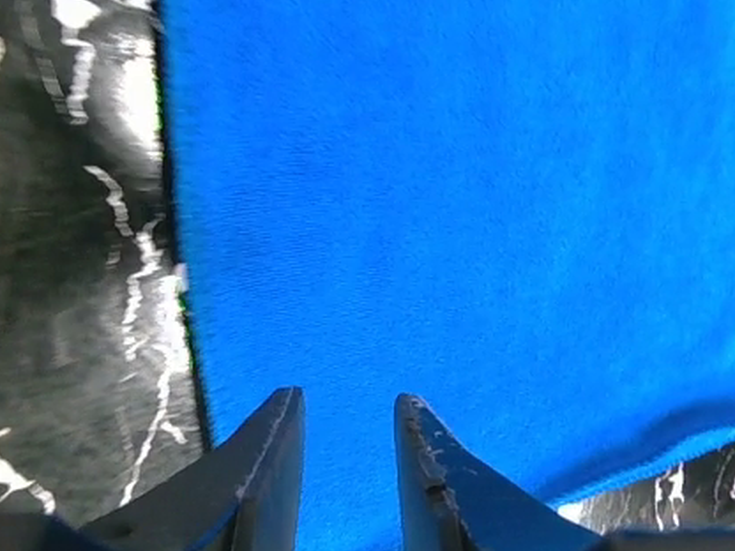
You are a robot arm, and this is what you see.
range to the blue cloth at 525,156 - 22cm.
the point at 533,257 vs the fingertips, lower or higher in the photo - Higher.
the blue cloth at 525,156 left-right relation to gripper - Right.
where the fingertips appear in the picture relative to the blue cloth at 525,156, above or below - Below.
